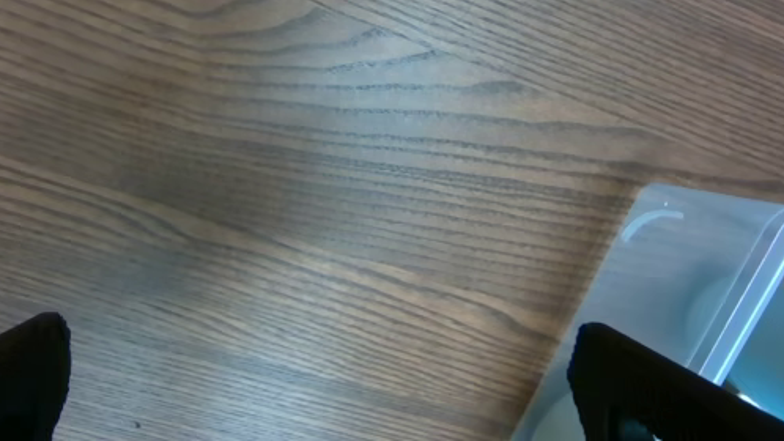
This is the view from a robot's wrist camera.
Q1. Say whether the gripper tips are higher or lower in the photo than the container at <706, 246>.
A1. lower

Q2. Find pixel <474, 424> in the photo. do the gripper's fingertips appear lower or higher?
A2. higher

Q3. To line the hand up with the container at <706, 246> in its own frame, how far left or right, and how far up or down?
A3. right 0.230 m and down 0.109 m

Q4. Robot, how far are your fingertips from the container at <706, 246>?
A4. 0.312 m

